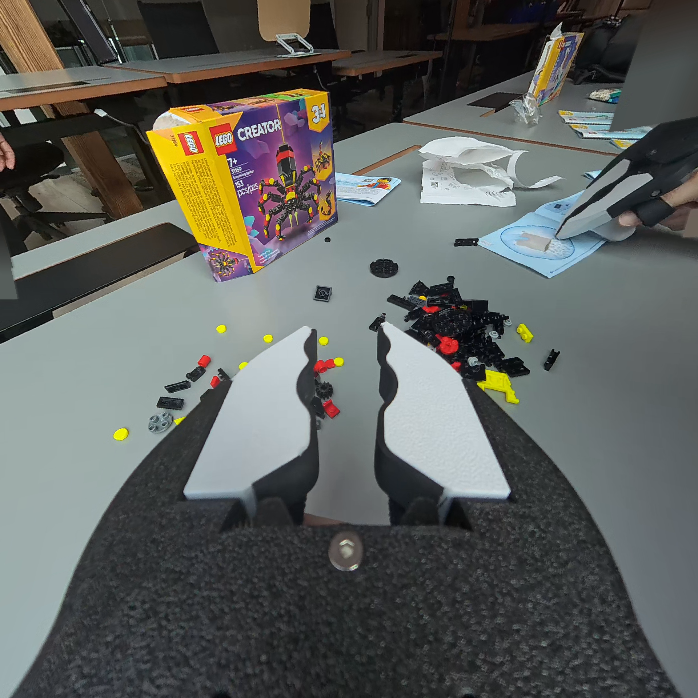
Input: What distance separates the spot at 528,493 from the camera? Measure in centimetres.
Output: 6.2 centimetres
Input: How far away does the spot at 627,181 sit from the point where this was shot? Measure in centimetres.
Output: 31.3 centimetres
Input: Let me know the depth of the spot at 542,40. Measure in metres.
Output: 3.853 metres
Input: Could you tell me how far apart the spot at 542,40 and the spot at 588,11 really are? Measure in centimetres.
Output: 176.8 centimetres
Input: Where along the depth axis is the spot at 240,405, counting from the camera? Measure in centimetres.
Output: 8.3 centimetres
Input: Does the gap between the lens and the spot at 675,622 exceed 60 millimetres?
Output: yes
